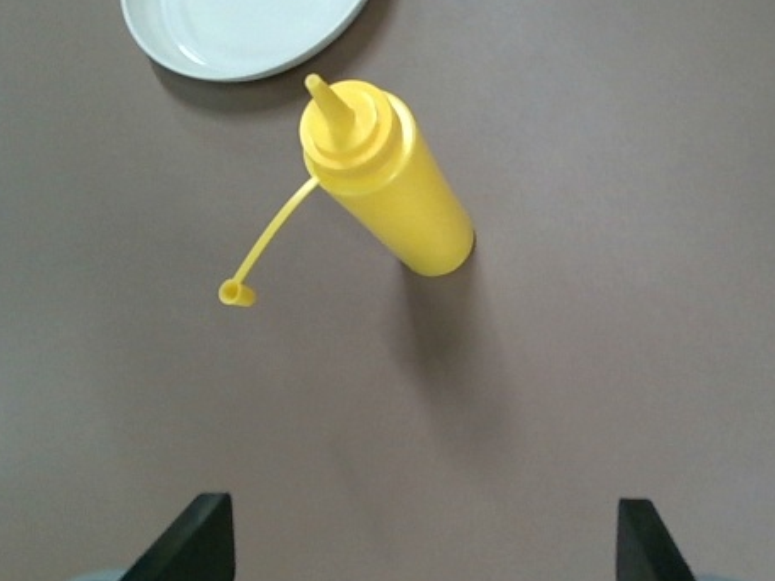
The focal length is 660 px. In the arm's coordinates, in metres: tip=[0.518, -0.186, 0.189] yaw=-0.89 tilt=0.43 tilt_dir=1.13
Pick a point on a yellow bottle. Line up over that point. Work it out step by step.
Yellow bottle: at (365, 151)
Going straight down, the gripper lands at: (522, 480)
Offset right in the picture ≈ -0.036 m
Offset up in the picture ≈ 0.123 m
Picture right, in the arm's axes = (cos(yaw), sin(yaw)) = (cos(-0.89), sin(-0.89)) = (0.629, -0.777)
Picture up, in the arm's axes = (-sin(yaw), cos(yaw)) = (0.777, 0.629)
Move = offset right × picture right + offset up × picture up = -0.036 × (0.629, -0.777) + 0.123 × (0.777, 0.629) = (0.073, 0.105) m
New position = tip + move = (0.518, -0.186) + (0.073, 0.105) = (0.591, -0.081) m
Distance to move = √(0.073² + 0.105²) = 0.128 m
Lined up already (within 0.02 m)? 0.128 ≥ 0.02, so no
